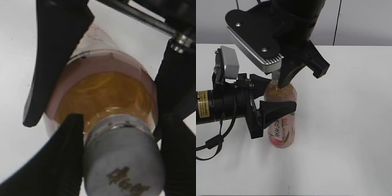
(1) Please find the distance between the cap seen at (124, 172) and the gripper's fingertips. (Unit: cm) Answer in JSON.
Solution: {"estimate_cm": 2.0}
